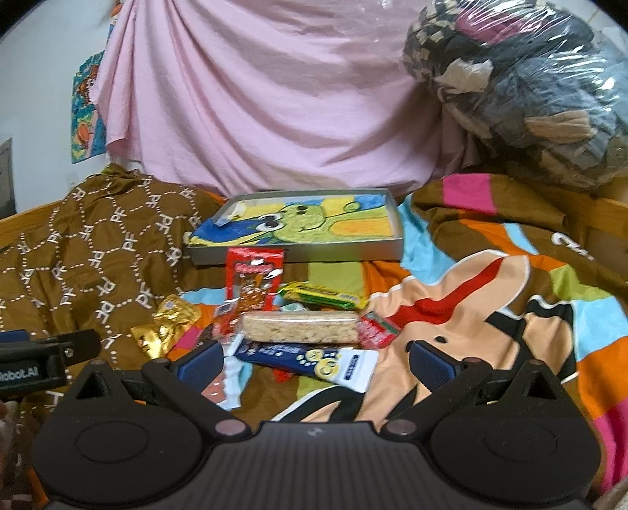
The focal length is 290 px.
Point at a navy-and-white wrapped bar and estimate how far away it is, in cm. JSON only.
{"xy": [310, 359], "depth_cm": 27.7}
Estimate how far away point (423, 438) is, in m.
0.05
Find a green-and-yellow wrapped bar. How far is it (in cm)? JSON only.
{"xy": [322, 296], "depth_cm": 35.1}
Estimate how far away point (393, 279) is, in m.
0.40
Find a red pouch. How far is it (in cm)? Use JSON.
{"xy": [253, 281], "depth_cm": 39.2}
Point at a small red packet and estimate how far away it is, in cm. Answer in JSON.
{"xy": [377, 330], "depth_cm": 33.5}
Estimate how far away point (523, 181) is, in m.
0.42
